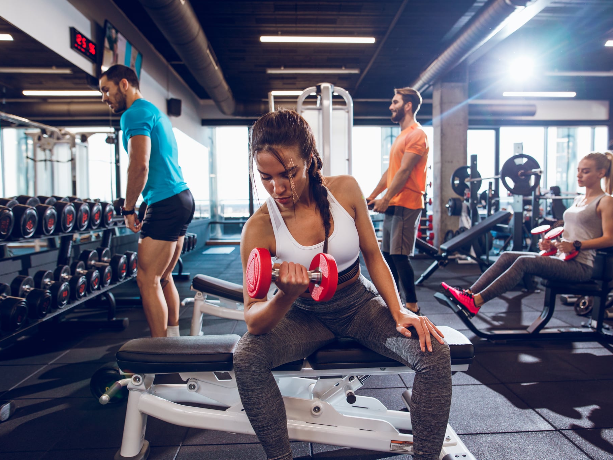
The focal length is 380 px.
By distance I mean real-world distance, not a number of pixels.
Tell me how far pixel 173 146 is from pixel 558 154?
893 centimetres

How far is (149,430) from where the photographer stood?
137 centimetres

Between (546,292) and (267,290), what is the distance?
6.37ft

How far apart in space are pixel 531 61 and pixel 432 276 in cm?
381

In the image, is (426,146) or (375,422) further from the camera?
(426,146)

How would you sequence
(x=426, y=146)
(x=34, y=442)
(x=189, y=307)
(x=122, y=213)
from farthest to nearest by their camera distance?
(x=189, y=307)
(x=426, y=146)
(x=122, y=213)
(x=34, y=442)

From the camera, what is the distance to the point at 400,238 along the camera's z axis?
2311 millimetres

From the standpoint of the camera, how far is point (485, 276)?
220 centimetres

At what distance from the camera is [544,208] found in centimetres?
705

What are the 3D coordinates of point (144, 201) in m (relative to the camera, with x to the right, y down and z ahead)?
(-0.78, -0.14, 1.86)

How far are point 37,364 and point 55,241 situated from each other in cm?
125

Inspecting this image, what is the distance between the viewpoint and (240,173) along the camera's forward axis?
25.8ft

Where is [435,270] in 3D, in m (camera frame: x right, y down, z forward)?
(1.35, 0.42, 3.94)

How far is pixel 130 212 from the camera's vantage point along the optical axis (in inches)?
71.5

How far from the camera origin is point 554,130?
8.01 meters

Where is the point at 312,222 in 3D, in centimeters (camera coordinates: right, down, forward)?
(2, -2, 107)

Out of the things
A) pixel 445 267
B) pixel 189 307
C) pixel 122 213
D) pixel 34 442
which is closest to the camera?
pixel 34 442

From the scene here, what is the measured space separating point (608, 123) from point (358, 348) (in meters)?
9.42

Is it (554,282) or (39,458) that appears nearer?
(39,458)

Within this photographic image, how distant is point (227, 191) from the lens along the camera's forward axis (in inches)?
308

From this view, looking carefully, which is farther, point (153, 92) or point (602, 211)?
point (153, 92)

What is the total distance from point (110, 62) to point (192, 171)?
293cm

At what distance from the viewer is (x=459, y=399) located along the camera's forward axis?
1538 millimetres
